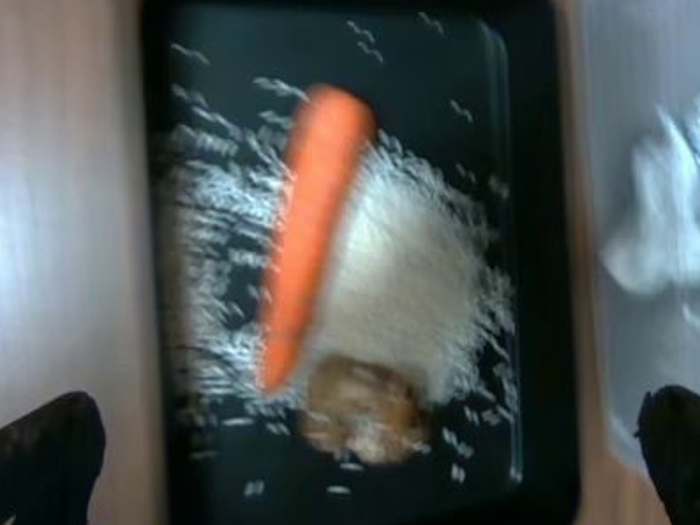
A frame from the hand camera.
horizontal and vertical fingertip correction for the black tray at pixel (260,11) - Left by 2 in, up by 2 in.
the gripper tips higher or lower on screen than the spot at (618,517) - Higher.
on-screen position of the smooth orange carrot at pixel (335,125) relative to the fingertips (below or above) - Above.
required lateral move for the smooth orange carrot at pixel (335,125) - Left.
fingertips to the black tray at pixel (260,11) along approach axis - 8 in.
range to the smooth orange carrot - 9 in.
